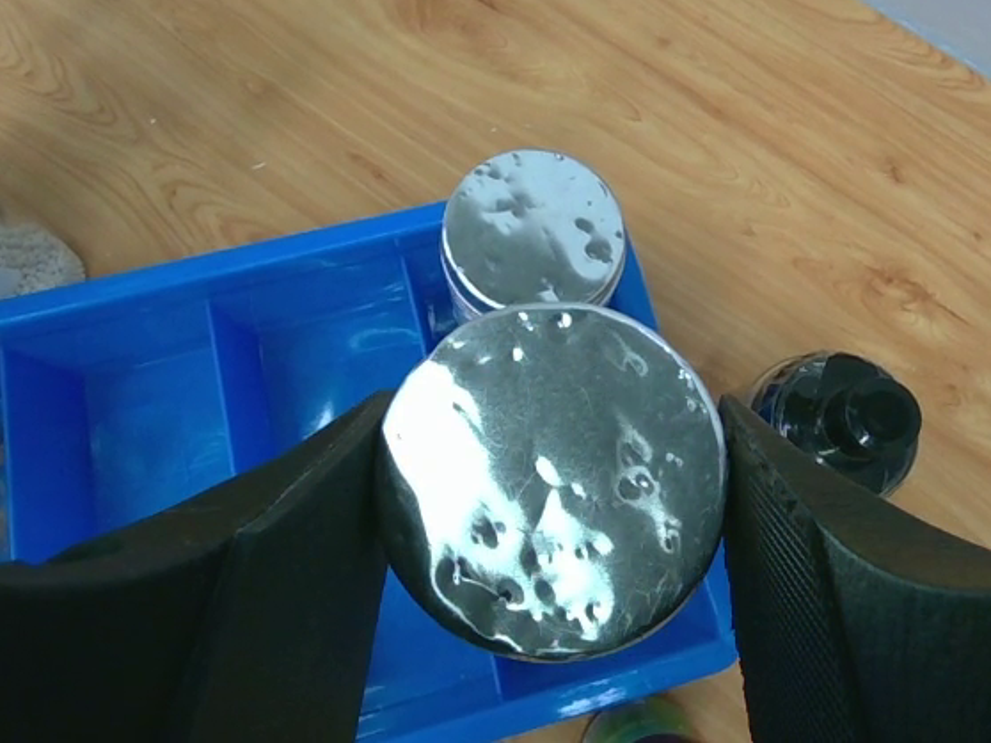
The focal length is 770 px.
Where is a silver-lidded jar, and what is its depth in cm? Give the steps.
Location: (553, 471)
Edges: (552, 304), (552, 660)
Span in pixels = 660 − 304 = 356 px
Actual span ≈ 5.5 cm
Distance from the camera = focal length × actual span / span in pixels = 770 × 5.5 / 356 = 11.9 cm
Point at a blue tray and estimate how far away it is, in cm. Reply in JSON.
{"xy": [151, 377], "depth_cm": 36.3}
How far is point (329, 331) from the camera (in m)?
0.37
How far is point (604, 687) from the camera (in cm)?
26.5
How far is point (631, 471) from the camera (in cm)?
11.9
